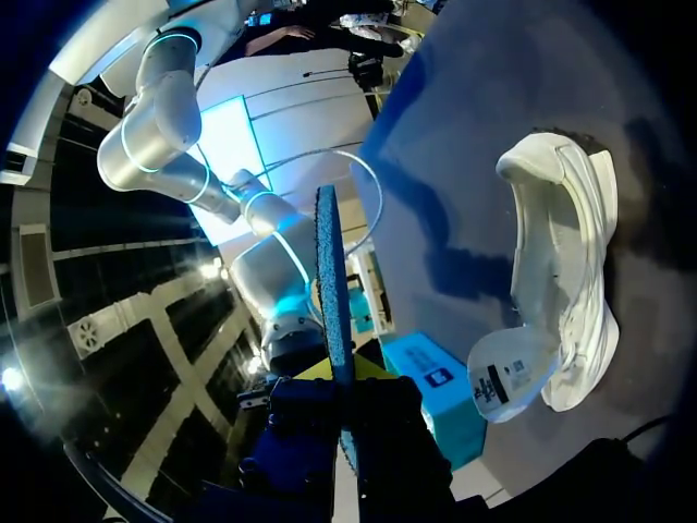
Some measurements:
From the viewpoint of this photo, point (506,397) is 12.3 centimeters away.
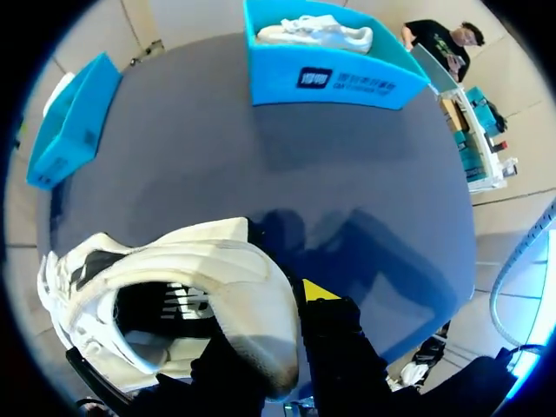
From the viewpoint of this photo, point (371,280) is 30.4 centimeters away.
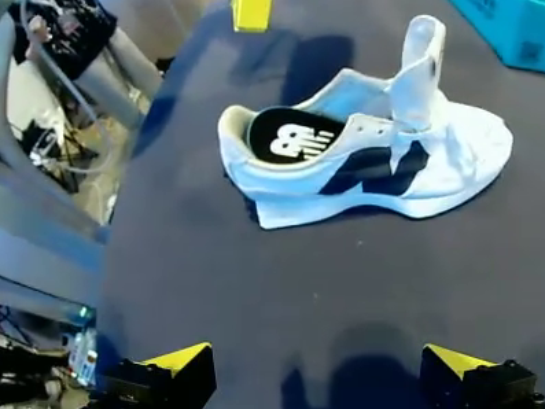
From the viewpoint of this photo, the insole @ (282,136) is 24.9 centimeters away.
